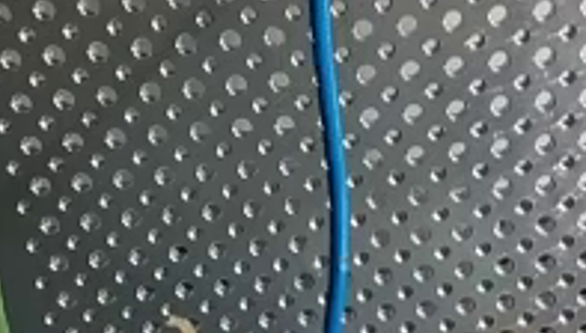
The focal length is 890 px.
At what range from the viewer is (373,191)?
1.402 ft

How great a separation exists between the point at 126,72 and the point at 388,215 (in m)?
0.139

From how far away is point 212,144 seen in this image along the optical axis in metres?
0.426

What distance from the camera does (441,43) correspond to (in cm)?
40.6

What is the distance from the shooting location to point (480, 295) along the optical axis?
44.0 centimetres

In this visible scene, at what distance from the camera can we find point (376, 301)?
444 millimetres

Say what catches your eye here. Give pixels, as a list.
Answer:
- blue cable (337, 173)

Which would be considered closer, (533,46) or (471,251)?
(533,46)

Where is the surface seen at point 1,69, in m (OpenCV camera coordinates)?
(-0.132, -0.043, 0.422)

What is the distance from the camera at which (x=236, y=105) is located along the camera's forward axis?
420mm

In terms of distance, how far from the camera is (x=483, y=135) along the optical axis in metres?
0.418

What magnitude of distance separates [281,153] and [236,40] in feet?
0.181

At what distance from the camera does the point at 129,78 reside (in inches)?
16.52

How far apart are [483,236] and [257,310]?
11.9 centimetres

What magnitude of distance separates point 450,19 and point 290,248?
0.132m

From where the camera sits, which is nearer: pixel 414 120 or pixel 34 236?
pixel 414 120

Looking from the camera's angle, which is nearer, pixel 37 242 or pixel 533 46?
pixel 533 46

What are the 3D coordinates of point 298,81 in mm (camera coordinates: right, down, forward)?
(3, -38, 415)
